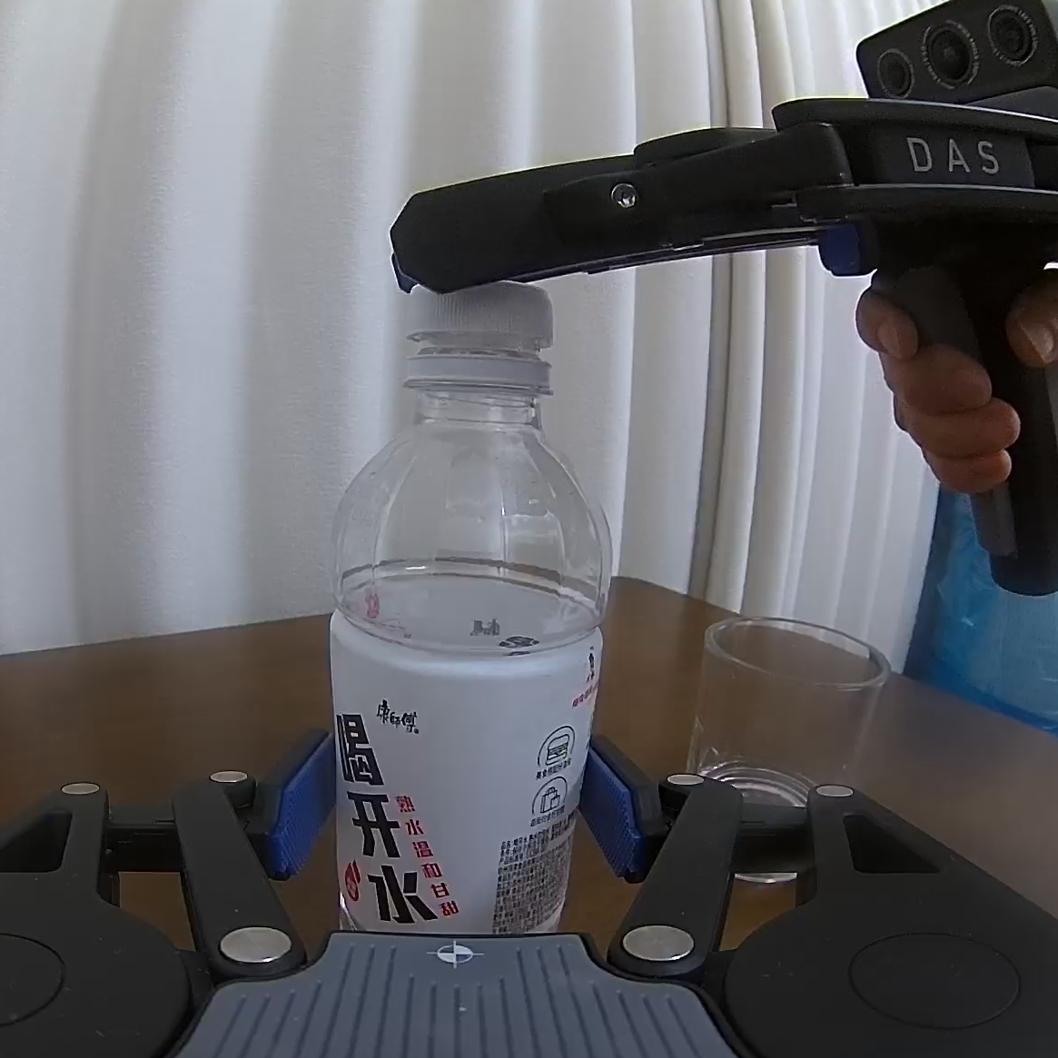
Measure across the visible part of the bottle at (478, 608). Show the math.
Real span ~ 4.8 cm
Endpoints: (336, 603), (602, 613)
Span in pixels = sqrt((602 - 336)**2 + (613 - 603)**2) = 266 px
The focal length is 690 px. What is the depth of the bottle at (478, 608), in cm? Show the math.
Distance = focal length * real span / span in pixels = 690 * 4.8 / 266 = 12.5 cm
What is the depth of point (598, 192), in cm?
10.9
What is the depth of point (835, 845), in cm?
7.6
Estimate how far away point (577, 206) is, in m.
0.11
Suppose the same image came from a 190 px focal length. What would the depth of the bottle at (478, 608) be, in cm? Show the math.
Distance = focal length * real span / span in pixels = 190 * 4.8 / 266 = 3.4 cm
